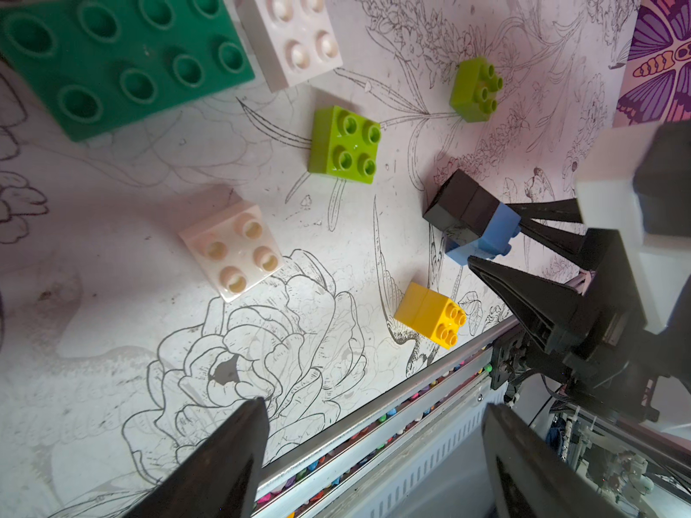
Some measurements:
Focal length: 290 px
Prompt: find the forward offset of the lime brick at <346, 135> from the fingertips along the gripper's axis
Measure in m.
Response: 0.095m

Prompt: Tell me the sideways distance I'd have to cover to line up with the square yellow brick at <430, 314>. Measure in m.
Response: right: 0.038m

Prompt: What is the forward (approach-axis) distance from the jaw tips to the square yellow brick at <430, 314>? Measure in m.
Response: 0.114m

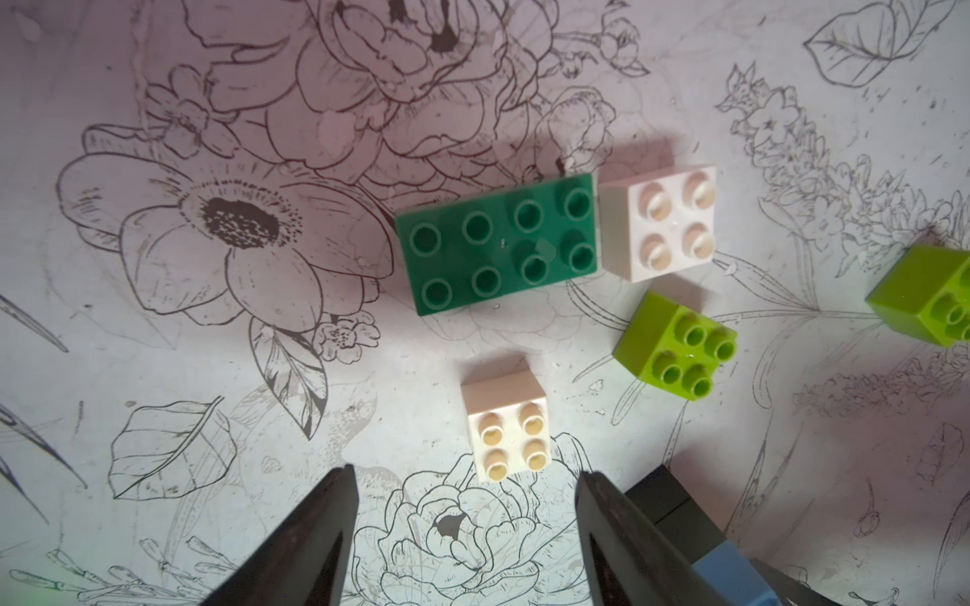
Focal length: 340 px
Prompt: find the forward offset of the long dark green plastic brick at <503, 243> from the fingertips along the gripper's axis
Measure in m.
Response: 0.042m

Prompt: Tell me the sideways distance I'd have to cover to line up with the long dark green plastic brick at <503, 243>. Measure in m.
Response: right: 0.010m

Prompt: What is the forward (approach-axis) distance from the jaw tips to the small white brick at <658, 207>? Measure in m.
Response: 0.050m

